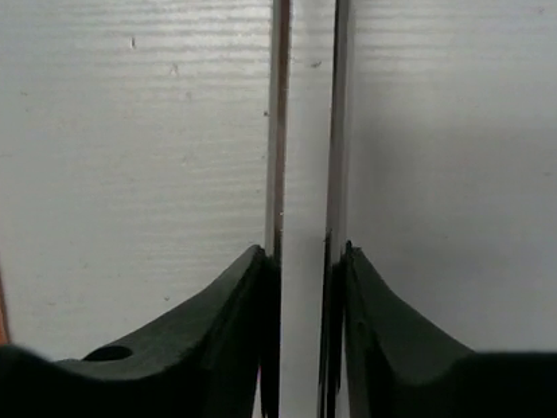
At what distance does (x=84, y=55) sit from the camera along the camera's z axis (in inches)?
7.39

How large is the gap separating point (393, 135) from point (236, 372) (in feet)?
0.348

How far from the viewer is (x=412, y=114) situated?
17.5 cm

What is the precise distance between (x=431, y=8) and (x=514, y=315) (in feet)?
0.368

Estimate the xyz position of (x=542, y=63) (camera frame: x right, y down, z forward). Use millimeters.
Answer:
(88, -48, 166)

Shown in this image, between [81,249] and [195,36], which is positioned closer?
[195,36]

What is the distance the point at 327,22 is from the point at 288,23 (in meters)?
0.013

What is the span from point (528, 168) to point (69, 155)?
0.162 m

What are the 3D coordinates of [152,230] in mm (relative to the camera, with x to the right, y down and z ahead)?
(-45, 8, 197)

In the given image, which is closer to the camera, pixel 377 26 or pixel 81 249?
pixel 377 26

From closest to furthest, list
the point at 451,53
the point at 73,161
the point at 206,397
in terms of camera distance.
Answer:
the point at 206,397, the point at 451,53, the point at 73,161

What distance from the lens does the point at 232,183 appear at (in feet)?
0.621

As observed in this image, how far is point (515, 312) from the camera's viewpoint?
7.29 inches

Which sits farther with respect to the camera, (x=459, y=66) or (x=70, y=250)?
(x=70, y=250)

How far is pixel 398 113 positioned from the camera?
17.6cm

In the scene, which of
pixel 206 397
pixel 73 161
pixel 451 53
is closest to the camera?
pixel 206 397

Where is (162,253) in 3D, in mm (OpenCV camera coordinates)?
(-42, 16, 198)

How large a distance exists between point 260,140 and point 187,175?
2.9 cm

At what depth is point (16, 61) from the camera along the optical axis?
0.191 meters

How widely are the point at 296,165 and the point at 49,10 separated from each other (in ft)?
0.329

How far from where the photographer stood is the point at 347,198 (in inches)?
7.24

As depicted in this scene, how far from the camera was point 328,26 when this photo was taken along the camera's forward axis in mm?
171

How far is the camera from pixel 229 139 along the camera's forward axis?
186 millimetres
